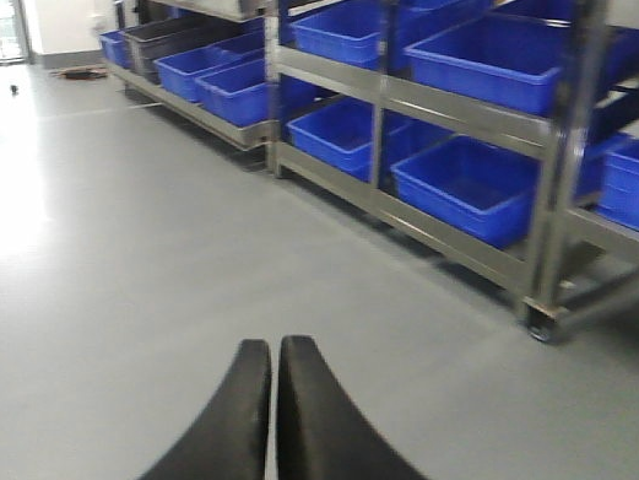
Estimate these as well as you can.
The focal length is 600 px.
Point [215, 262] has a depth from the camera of 6.6 feet.
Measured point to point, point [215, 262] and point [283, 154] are 2.5 feet apart.
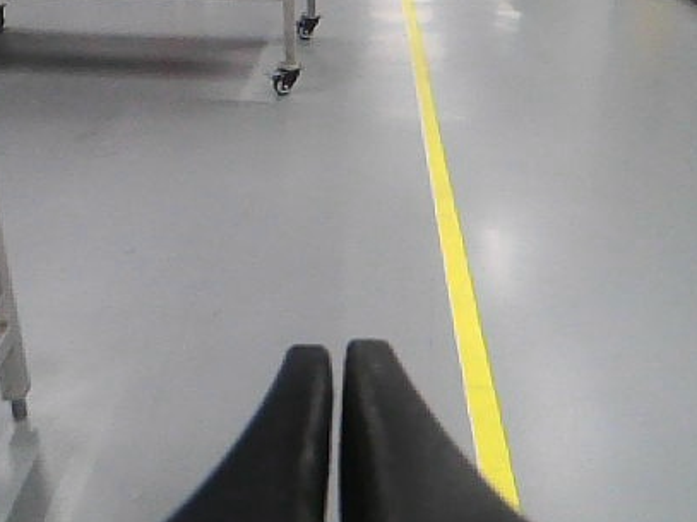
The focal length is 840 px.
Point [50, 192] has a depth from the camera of 7.4 feet.
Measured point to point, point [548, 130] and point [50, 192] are 5.0 feet apart.
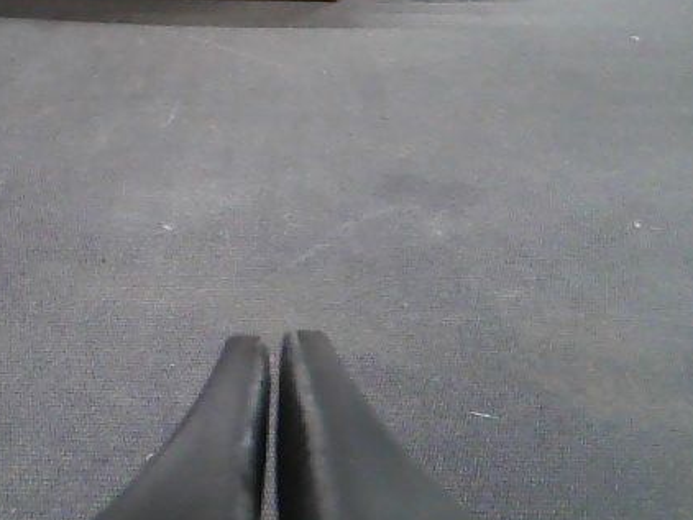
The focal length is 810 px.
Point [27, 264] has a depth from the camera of 1.4 feet.
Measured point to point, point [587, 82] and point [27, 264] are 1.7 feet apart.
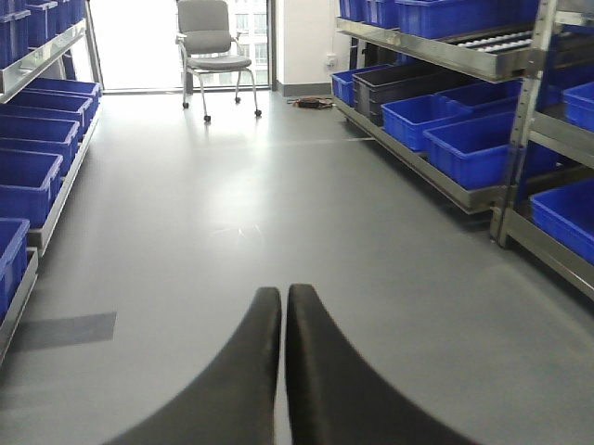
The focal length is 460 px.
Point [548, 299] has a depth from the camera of 5.2 feet.
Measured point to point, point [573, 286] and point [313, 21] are 10.6 feet apart.
